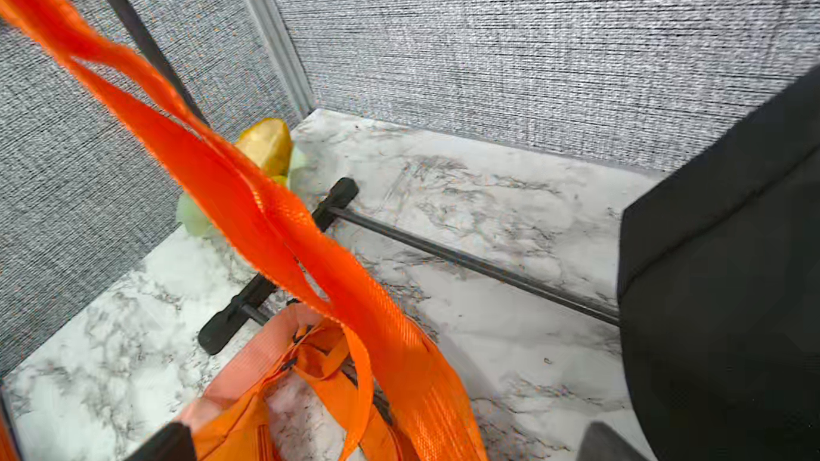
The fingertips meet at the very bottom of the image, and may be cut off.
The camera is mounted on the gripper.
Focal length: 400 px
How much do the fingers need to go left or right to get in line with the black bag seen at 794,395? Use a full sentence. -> Laterally, the black bag seen at 794,395 lies away from the gripper tips by 18 centimeters to the right.
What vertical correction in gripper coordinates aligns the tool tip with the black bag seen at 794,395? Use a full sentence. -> In the gripper's own frame, the vertical correction needed to align with the black bag seen at 794,395 is 6 centimeters down.
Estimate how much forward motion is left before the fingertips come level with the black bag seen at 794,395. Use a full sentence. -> Measured along the approach axis, the fingertips are short of the black bag seen at 794,395 by 7 centimeters.
